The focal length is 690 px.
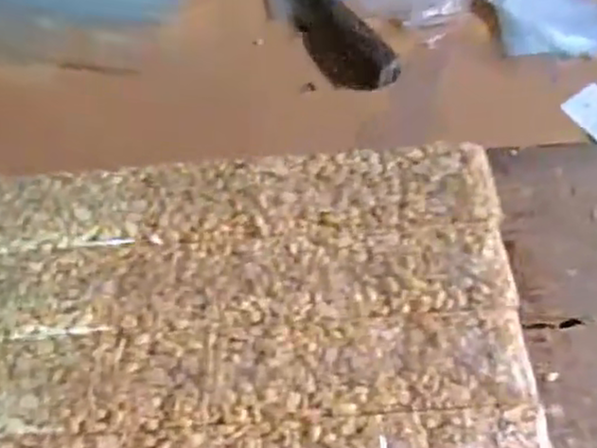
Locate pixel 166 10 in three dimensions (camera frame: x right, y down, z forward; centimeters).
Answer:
(-12.9, -20.9, 68.6)

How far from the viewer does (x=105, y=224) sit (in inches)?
19.24

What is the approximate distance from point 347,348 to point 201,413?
0.100m

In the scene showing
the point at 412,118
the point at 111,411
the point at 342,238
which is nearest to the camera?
the point at 111,411

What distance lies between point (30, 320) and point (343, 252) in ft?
0.696

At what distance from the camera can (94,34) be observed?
676 mm

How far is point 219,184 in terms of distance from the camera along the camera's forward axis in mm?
498

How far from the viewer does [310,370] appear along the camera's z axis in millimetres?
439

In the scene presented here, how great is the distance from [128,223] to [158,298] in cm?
6.2

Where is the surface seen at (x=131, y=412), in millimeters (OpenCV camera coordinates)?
(-103, 116, 428)

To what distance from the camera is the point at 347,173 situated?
0.500 metres

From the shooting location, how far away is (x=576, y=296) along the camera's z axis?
49.8cm

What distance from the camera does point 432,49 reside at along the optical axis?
0.651 m

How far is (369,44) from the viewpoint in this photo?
0.622 m

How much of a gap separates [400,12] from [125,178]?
32.2 cm

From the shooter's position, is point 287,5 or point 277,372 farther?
point 287,5

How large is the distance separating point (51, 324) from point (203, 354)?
0.103 m

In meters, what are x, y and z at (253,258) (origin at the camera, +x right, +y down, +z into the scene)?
(-0.031, 0.023, 0.473)

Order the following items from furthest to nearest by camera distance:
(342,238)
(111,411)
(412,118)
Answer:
(412,118), (342,238), (111,411)

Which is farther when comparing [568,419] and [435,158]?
[435,158]

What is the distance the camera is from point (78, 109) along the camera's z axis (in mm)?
678

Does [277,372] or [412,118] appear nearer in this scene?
[277,372]

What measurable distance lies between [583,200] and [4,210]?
0.427 metres
